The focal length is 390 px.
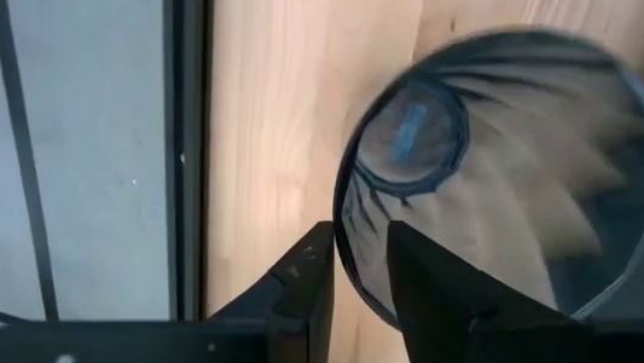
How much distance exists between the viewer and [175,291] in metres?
0.273

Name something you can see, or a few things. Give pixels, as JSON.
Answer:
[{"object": "wall", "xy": [344, 240]}]

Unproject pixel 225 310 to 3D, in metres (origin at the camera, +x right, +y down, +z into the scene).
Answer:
(-0.015, 0.020, 0.062)

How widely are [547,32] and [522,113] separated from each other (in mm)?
40

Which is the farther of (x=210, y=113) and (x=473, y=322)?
(x=210, y=113)

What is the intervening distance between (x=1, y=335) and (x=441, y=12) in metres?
0.202

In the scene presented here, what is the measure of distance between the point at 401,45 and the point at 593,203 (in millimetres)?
133

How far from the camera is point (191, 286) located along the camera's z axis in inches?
10.68

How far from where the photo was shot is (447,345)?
6.7 cm

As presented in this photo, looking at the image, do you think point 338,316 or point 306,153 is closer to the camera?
point 306,153

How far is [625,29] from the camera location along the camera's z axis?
17.4 cm

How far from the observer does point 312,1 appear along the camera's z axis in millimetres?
201

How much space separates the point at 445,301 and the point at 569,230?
18.6cm

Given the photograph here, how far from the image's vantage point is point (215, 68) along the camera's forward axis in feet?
0.740

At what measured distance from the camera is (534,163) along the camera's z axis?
0.207 meters

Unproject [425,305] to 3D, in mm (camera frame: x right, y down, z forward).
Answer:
(20, 24, 76)

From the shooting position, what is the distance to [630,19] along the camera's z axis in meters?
0.173

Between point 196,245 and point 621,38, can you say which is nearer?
point 621,38
